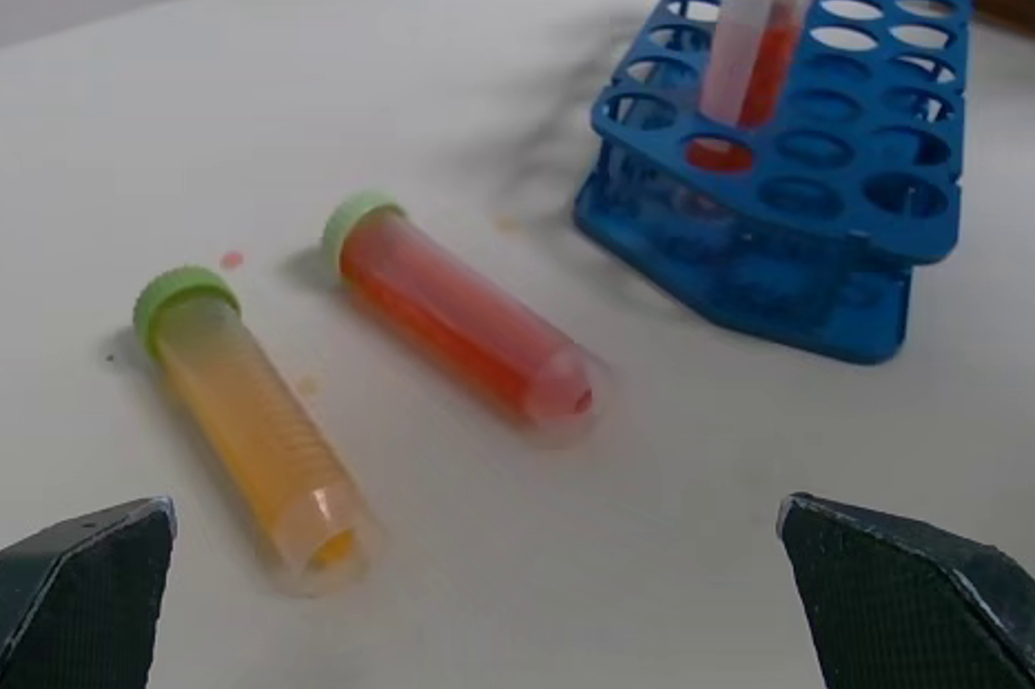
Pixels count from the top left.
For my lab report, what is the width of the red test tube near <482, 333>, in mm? 29 mm or so.
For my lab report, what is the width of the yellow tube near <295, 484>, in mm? 27 mm or so.
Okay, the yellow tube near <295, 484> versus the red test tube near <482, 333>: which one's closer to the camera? Going with the yellow tube.
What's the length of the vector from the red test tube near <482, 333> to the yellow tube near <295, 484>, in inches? The distance is about 3.1 in.
